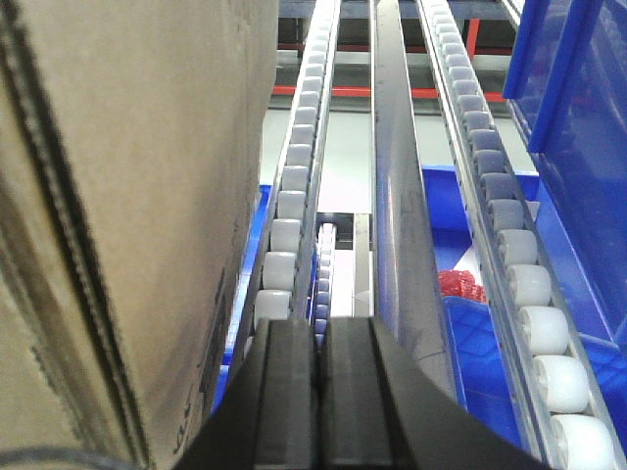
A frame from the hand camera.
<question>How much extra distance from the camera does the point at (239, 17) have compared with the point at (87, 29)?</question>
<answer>126 millimeters</answer>
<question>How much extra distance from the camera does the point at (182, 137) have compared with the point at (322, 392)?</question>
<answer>46 millimeters</answer>
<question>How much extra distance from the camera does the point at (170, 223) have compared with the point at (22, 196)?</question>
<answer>59 millimeters</answer>
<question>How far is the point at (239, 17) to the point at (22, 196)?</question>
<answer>157 millimeters</answer>
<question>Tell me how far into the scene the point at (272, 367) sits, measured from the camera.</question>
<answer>89 millimeters</answer>
